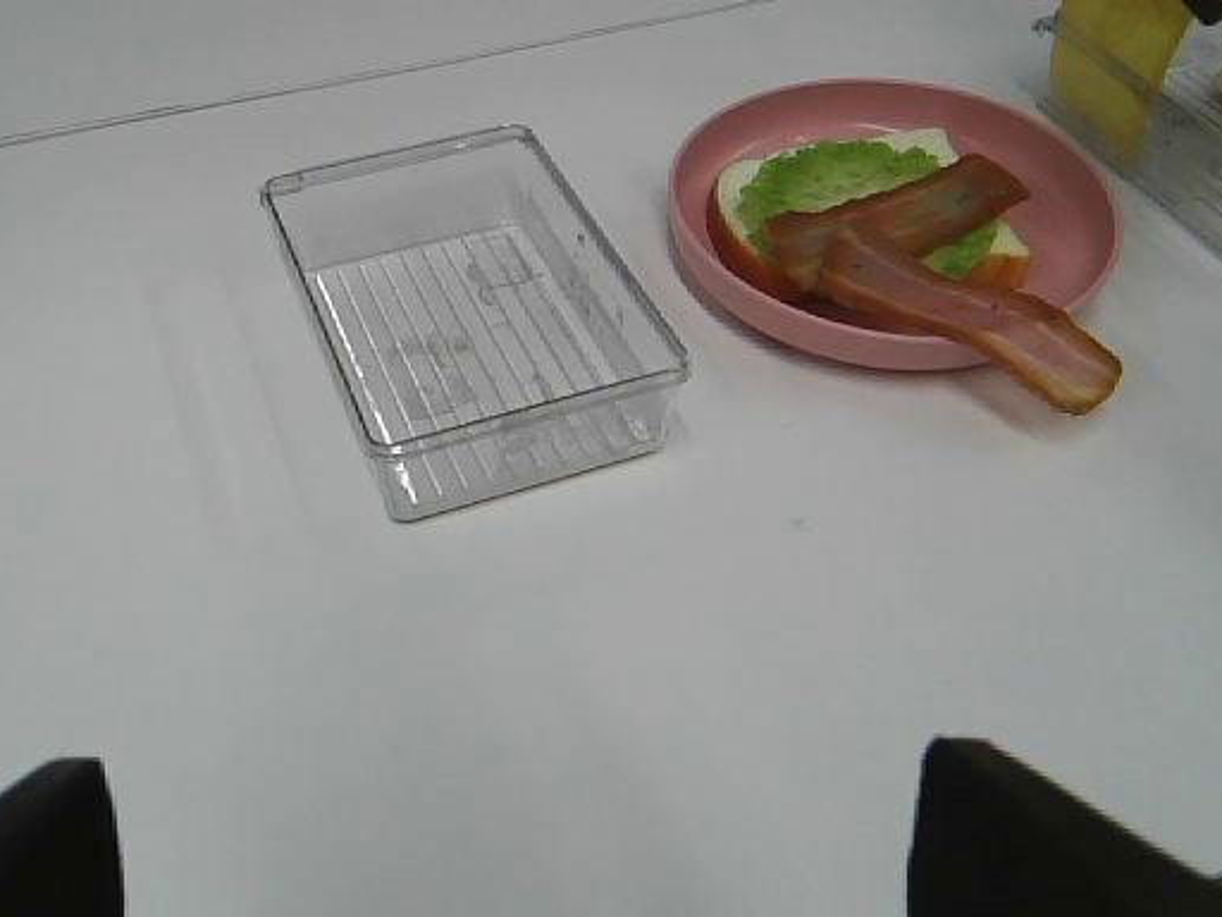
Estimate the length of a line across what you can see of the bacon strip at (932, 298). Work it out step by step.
Physical size ≈ 13.0 cm
Edge pixels: (828, 248), (1115, 385)
Size in the image = √((1115 − 828)² + (385 − 248)²) = 318 px
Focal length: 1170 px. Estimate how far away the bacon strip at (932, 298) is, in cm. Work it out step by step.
Depth = focal length × physical size / size in the image = 1170 × 13.0 / 318 = 47.8 cm
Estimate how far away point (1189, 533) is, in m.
0.466
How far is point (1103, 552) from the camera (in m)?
0.459
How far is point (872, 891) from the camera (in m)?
0.371
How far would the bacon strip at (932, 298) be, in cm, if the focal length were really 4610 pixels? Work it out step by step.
Depth = focal length × physical size / size in the image = 4610 × 13.0 / 318 = 188.5 cm
